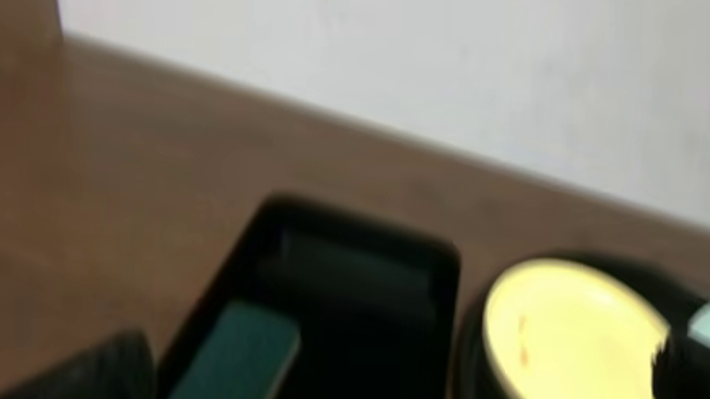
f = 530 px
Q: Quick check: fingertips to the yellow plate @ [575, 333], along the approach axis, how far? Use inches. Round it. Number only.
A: 12
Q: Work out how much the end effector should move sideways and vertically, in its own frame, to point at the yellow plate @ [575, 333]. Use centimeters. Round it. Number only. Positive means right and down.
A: [16, 27]
